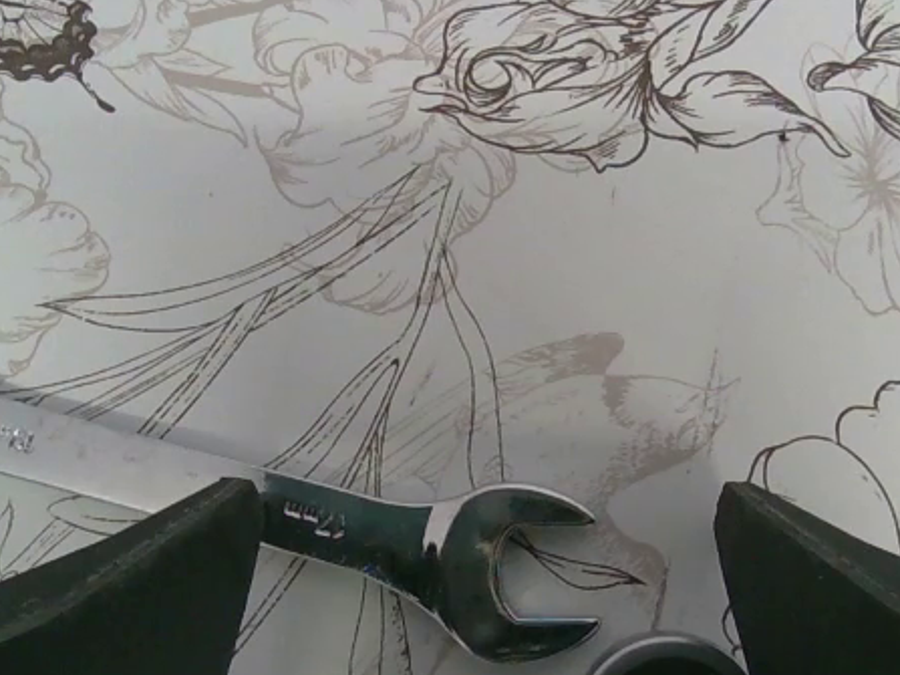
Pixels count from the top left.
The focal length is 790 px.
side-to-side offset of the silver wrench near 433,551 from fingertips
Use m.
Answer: 0.005 m left, roughly.
